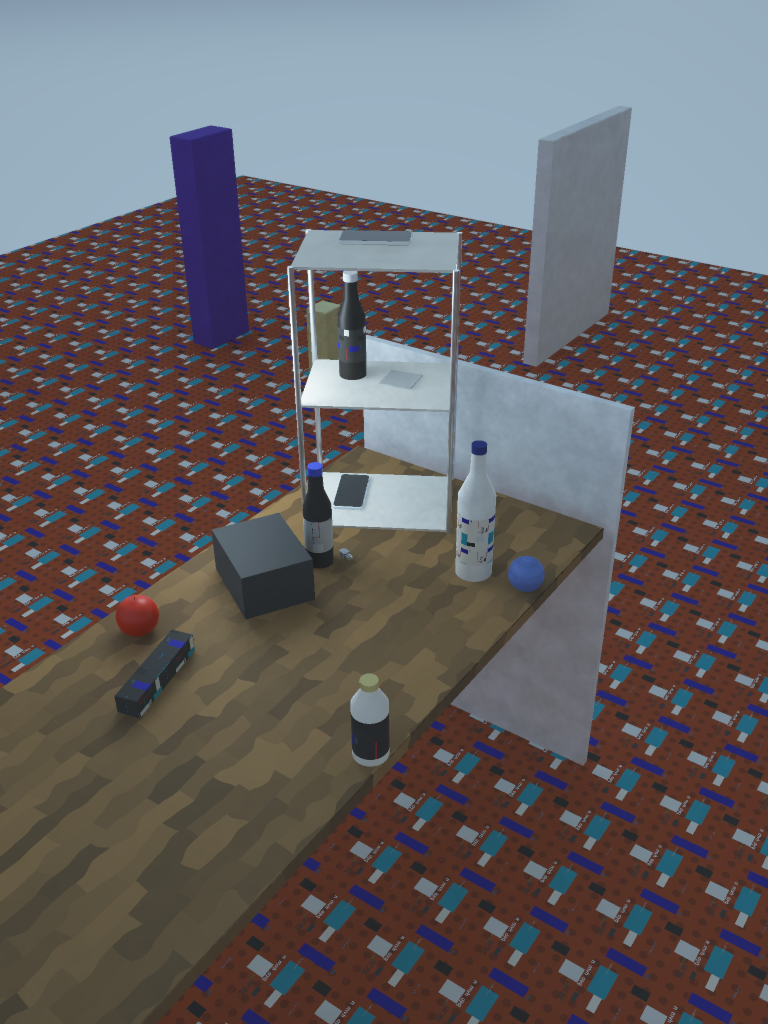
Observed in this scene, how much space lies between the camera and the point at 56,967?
137.9cm

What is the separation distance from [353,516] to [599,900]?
105.0 centimetres

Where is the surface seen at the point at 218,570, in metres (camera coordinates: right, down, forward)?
(-0.344, 0.121, 2.128)

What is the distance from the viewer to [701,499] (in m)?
3.814

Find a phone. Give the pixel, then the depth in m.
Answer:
(375, 237), 2.081 m

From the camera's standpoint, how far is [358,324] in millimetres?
2154

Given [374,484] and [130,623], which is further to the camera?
[374,484]

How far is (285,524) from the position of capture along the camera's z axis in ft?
6.913

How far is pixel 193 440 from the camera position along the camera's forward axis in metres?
4.237

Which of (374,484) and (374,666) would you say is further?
(374,484)

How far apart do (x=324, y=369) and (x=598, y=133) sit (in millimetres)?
2914

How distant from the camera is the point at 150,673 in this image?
1816 millimetres

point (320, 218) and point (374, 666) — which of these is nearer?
point (374, 666)

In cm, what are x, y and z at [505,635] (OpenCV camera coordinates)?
(23.3, 23.7, 196.5)

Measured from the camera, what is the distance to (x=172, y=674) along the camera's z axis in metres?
1.860

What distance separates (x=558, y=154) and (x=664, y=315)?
133.0 centimetres

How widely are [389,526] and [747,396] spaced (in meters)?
2.821

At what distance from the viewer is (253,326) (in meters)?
5.259
